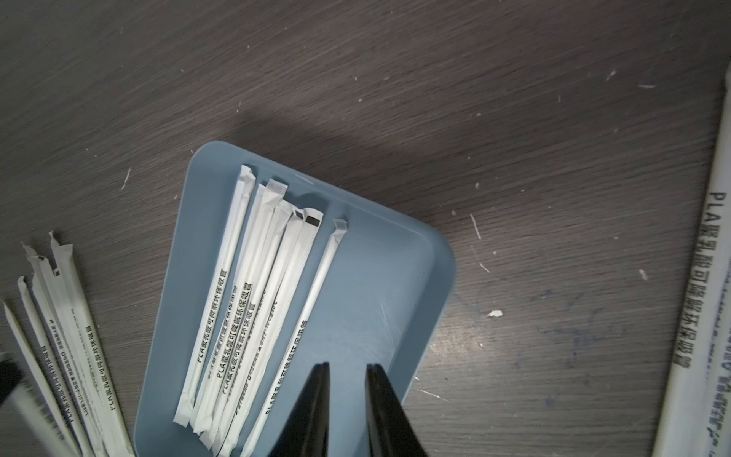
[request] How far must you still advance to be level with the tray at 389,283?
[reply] 0.086 metres
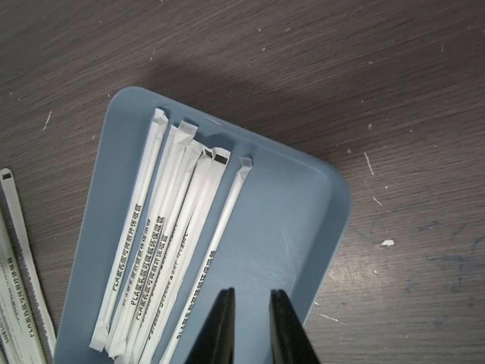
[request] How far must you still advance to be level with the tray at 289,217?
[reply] 0.089 metres
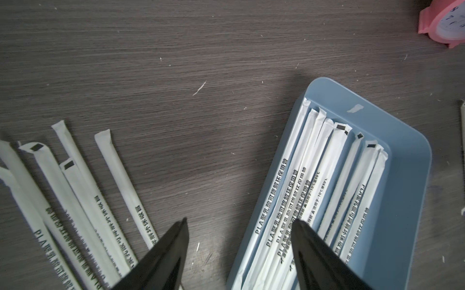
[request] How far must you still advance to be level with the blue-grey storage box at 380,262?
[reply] 0.054 metres
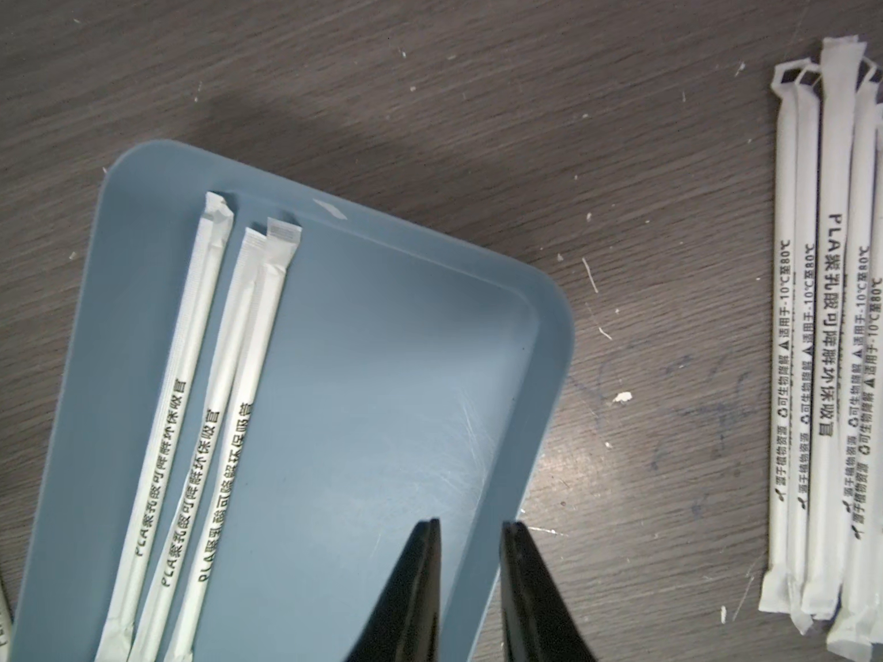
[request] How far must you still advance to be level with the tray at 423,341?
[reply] 0.094 metres
